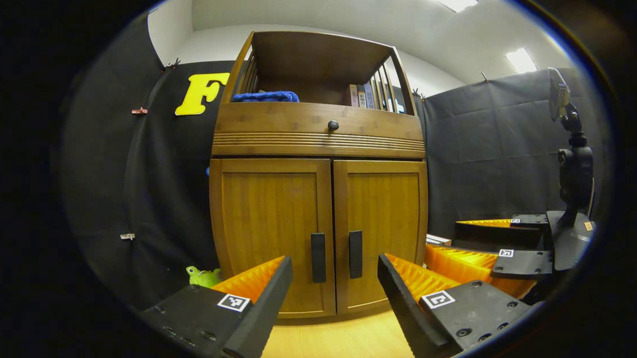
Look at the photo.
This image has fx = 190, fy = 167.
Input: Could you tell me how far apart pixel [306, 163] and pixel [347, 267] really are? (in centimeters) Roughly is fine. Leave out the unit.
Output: 31
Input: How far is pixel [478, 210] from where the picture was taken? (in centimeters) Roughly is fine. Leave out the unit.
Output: 86
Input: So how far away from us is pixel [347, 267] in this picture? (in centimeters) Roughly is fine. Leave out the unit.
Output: 41
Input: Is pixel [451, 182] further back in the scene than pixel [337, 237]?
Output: yep
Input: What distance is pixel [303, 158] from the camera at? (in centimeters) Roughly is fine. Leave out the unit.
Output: 42
